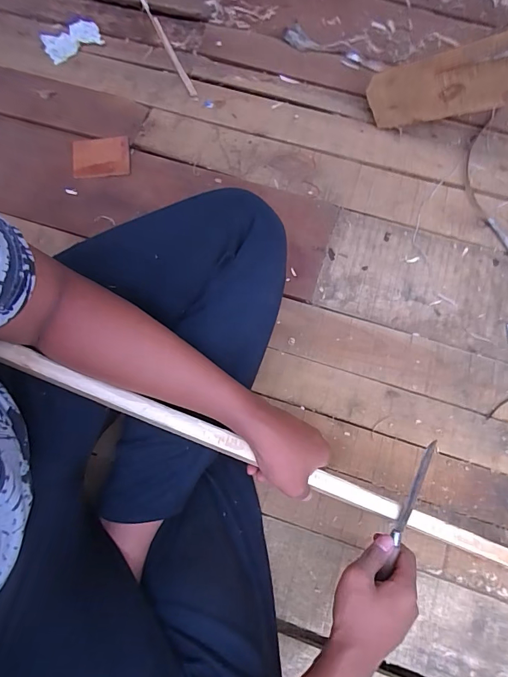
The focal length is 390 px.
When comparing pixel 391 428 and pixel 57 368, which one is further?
pixel 391 428

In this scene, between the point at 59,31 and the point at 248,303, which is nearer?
the point at 248,303

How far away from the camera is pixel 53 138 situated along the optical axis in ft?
2.48

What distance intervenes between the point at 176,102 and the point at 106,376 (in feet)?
2.10

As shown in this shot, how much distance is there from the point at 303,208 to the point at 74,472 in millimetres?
562

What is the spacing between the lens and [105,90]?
0.79m

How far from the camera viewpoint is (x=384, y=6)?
87.6 cm

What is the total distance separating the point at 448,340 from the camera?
0.62 metres

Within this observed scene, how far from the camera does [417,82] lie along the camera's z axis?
2.150 ft

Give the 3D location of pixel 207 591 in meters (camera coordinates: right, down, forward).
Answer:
(-0.050, 0.273, 0.420)

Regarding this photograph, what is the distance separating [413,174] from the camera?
0.73 metres

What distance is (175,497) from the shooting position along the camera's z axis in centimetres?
46.5

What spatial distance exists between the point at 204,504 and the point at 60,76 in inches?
34.60

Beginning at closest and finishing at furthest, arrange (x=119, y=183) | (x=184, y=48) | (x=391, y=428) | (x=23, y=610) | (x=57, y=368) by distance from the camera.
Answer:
1. (x=57, y=368)
2. (x=23, y=610)
3. (x=391, y=428)
4. (x=119, y=183)
5. (x=184, y=48)

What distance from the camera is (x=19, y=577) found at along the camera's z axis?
0.47 metres

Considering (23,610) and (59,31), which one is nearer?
(23,610)

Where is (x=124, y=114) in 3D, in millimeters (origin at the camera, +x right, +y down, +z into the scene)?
(-256, -444, 773)

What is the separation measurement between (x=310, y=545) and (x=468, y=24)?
1.06 metres

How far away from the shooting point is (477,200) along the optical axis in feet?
2.34

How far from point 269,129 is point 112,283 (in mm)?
510

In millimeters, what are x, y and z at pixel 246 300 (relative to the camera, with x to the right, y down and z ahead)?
(-8, -44, 442)

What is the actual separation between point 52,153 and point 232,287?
0.56 m

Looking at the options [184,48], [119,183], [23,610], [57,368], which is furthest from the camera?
[184,48]
